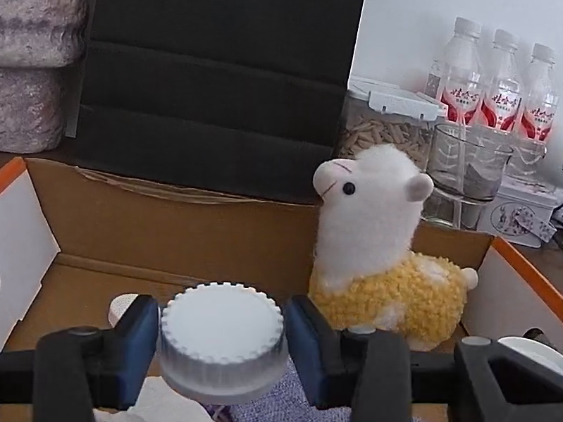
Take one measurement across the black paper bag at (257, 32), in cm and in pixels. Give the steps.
Physical size ≈ 25.0 cm
Opposite edges: (96, 2), (352, 50)
Apparent size = sqrt((352 - 96)^2 + (50 - 2)^2) = 260 px
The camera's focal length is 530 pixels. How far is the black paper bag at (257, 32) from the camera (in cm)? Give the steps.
Distance from the camera = focal length * physical size / apparent size = 530 * 25.0 / 260 = 51.0 cm
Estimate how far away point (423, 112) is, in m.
0.509
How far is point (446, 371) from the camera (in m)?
0.094
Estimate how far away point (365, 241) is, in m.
0.285
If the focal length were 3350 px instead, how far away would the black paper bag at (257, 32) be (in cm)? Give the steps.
Distance from the camera = focal length * physical size / apparent size = 3350 * 25.0 / 260 = 322.1 cm
